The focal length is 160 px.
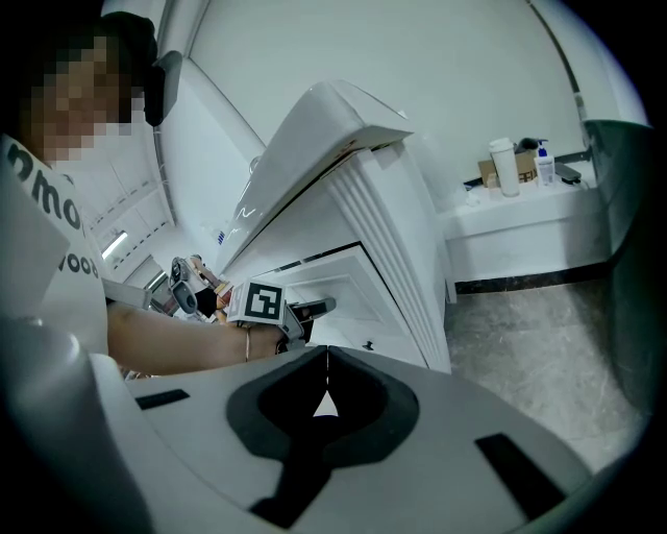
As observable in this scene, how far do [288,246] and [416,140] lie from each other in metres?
0.57

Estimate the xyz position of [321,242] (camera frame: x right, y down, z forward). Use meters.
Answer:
(-0.017, -0.038, 0.232)

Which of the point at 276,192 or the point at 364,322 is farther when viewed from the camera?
the point at 364,322

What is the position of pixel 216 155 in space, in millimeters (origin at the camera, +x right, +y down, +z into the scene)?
(-825, -792, 827)

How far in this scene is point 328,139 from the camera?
0.09m

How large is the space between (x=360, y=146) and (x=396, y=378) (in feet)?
0.58

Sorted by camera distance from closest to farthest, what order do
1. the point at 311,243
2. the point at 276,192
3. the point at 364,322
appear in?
the point at 276,192 → the point at 311,243 → the point at 364,322

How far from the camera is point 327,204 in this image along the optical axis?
0.18 m

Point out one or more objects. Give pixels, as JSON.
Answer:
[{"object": "white cabinet", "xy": [343, 156]}, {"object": "low white ledge", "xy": [521, 225]}]

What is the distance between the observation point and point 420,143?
1.392ft

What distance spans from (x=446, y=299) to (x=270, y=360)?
841 mm

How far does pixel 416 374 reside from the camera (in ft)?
0.21

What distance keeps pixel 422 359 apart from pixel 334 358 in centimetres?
36.2

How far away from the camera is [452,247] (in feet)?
1.80

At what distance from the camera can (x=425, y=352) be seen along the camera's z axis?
11.61 inches

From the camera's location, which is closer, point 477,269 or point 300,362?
point 300,362

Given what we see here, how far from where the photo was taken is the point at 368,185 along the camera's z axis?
14.0 centimetres

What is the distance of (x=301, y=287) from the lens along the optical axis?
37.7cm
